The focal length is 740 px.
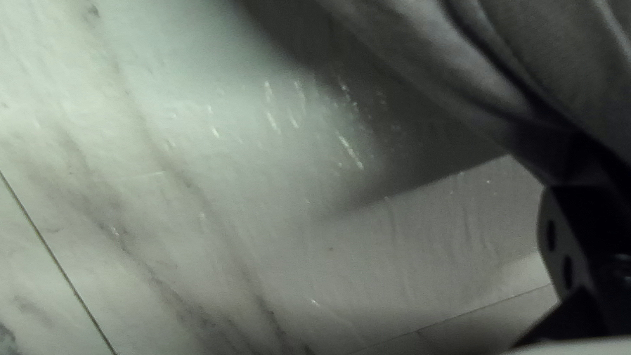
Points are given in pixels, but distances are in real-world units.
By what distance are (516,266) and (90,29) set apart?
142mm

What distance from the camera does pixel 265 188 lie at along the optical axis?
0.205m

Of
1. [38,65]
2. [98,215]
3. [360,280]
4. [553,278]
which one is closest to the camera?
[553,278]

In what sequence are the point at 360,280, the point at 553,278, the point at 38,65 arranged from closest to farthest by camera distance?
the point at 553,278 < the point at 38,65 < the point at 360,280

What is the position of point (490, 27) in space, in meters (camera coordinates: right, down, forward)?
(0.030, -0.026, 0.126)

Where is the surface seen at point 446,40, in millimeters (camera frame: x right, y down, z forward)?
(23, -24, 129)

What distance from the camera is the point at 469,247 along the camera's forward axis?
0.224 meters

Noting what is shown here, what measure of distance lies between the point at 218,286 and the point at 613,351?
0.503 ft

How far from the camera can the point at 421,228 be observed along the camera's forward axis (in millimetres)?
218

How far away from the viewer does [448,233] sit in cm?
22.0

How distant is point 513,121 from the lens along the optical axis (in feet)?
0.461

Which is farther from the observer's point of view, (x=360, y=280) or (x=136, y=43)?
(x=360, y=280)

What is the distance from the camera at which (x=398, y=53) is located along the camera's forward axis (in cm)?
13.5

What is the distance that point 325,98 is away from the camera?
0.194m

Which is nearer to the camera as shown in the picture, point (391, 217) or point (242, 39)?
point (242, 39)

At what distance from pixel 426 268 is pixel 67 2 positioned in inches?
4.93

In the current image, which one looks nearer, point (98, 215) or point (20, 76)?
point (20, 76)

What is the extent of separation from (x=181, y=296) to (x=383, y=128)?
0.077 metres

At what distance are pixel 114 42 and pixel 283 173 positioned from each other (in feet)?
0.183

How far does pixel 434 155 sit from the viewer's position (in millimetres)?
207

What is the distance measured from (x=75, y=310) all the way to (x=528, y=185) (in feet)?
0.447

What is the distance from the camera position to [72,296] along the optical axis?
21.4 cm

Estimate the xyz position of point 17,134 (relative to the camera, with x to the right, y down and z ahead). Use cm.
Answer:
(-7.5, -1.1, 18.8)
